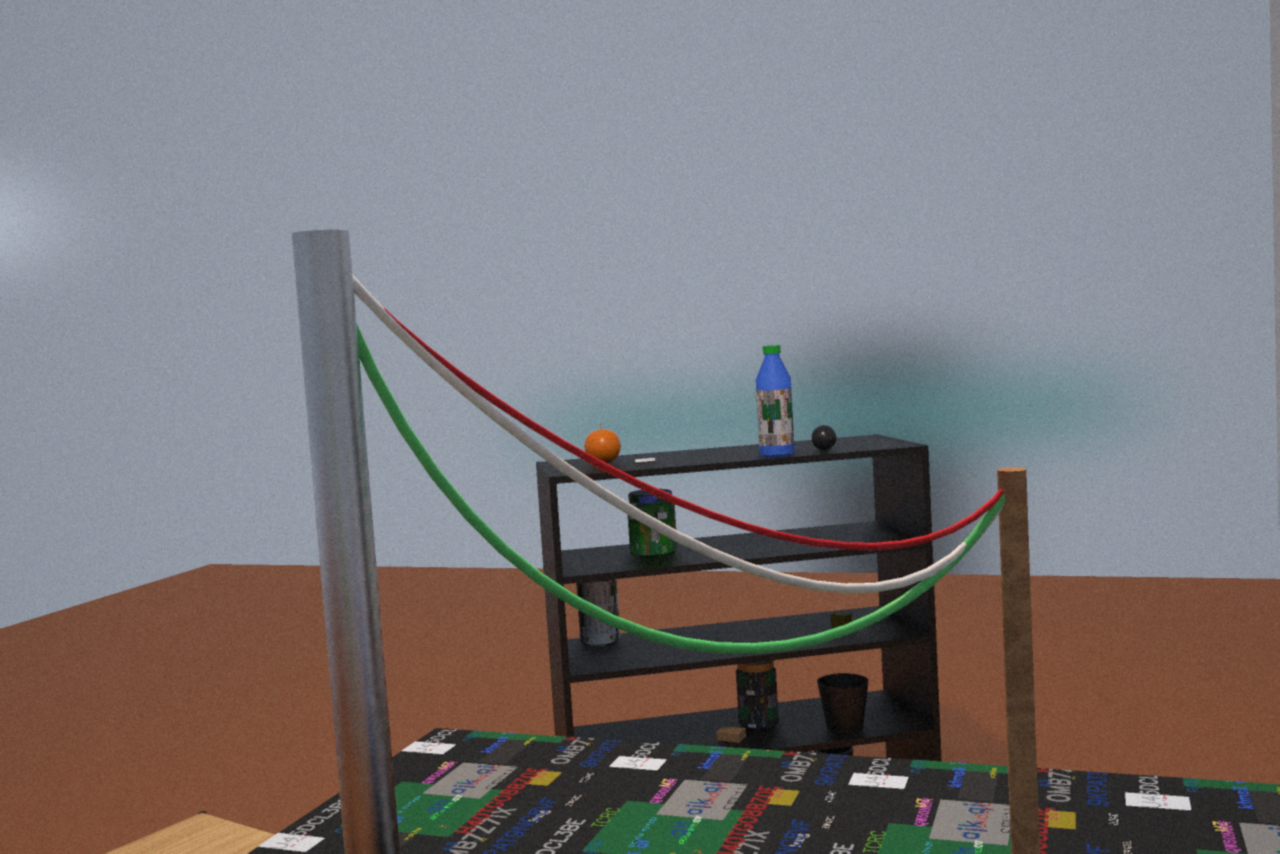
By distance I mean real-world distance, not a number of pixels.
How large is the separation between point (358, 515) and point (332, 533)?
0.035ft

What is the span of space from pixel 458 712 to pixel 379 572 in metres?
2.209

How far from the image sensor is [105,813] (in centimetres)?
280.9

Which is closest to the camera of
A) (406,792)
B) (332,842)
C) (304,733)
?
(332,842)

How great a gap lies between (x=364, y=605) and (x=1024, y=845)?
32.3cm

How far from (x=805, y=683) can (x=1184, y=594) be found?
5.255ft

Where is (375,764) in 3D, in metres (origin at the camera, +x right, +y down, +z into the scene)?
(-0.093, 0.118, 0.425)

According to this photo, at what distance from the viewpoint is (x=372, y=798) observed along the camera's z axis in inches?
16.75

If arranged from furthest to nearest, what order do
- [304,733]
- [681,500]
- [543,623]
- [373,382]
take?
[543,623] > [304,733] > [681,500] > [373,382]

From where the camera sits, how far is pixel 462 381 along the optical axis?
43.8 cm

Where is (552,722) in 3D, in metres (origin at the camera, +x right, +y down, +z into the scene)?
(-0.235, 0.794, 3.257)

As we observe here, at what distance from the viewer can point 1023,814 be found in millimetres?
545

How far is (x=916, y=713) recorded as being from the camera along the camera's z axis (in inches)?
84.09

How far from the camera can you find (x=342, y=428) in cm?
41.4

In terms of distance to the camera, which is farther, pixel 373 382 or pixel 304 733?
pixel 304 733

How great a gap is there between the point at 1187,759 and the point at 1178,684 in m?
0.565

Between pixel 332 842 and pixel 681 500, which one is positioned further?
pixel 332 842

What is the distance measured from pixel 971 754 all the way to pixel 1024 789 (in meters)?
2.449

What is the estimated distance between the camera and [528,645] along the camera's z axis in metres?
4.065

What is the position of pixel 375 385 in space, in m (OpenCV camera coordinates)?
(-0.093, -0.015, 0.426)

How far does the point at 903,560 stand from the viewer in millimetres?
2141

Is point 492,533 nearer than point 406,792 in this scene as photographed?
Yes

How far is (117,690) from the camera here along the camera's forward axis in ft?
12.569
